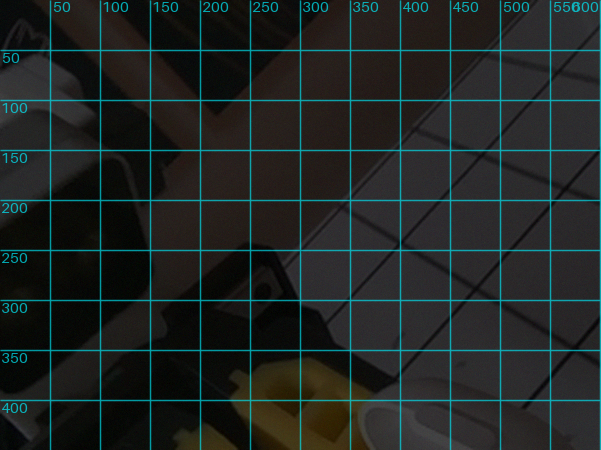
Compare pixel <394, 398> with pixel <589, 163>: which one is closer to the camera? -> pixel <394, 398>
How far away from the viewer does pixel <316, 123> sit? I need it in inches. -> about 30.9 inches
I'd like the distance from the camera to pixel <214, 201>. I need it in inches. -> about 30.0 inches
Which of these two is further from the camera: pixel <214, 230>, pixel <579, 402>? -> pixel <214, 230>
